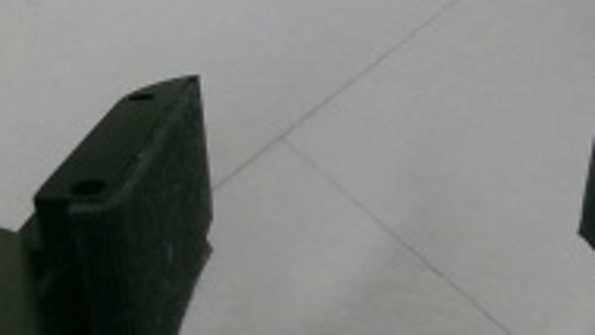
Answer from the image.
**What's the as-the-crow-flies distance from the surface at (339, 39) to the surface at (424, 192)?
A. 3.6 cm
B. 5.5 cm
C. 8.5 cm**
B

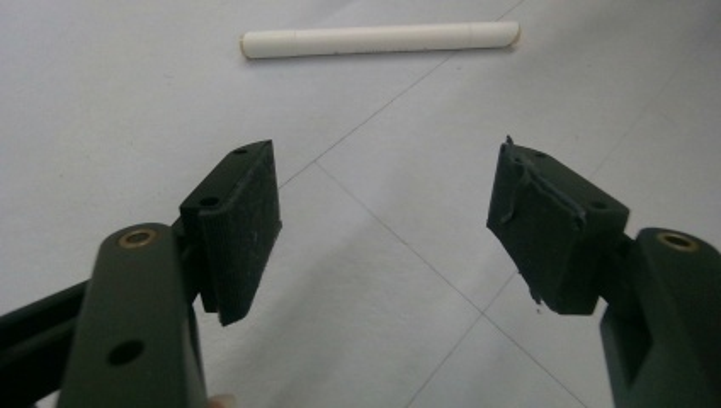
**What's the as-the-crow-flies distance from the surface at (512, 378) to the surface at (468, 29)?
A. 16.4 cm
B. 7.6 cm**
A

